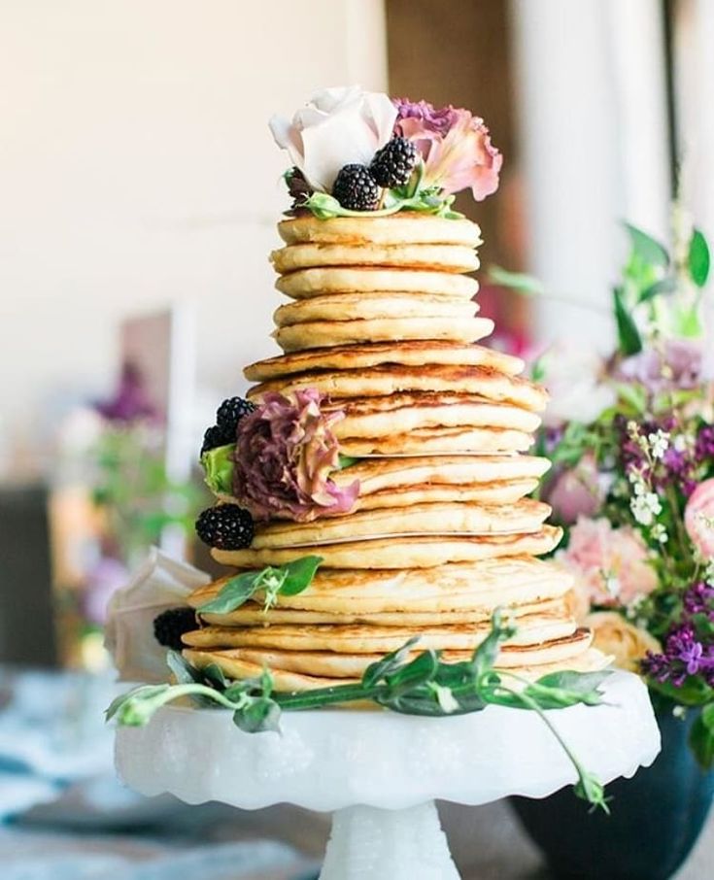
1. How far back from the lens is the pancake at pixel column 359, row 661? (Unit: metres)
~0.960 metres.
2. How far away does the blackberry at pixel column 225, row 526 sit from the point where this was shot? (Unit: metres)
~1.001 metres.
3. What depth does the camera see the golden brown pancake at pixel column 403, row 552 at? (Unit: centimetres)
~97.4 centimetres.
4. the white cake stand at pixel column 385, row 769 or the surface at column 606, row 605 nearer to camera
The white cake stand at pixel column 385, row 769.
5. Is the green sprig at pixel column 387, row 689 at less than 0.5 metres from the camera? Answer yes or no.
No.
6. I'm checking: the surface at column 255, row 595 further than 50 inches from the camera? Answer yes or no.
No.
